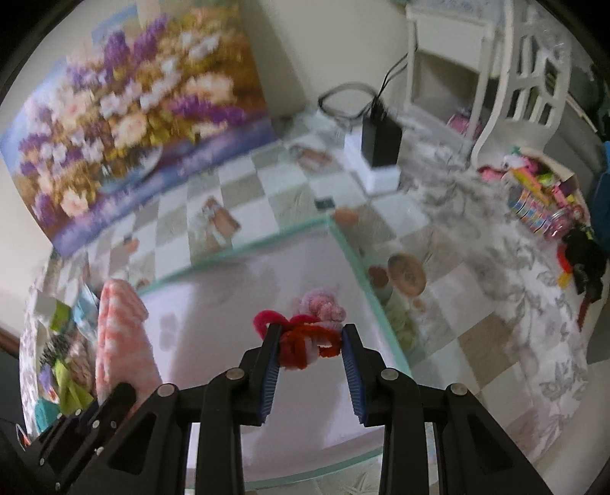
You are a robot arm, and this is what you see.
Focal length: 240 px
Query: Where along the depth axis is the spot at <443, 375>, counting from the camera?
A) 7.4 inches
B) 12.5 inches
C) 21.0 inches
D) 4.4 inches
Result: A) 7.4 inches
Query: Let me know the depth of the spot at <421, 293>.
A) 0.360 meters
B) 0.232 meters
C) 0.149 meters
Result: B) 0.232 meters
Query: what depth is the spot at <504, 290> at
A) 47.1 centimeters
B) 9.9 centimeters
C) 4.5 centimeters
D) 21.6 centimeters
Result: D) 21.6 centimeters
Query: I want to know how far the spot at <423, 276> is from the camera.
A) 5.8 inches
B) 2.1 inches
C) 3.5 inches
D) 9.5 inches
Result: D) 9.5 inches
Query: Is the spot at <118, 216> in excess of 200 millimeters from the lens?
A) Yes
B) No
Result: A) Yes
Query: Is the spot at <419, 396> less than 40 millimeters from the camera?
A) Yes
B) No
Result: B) No
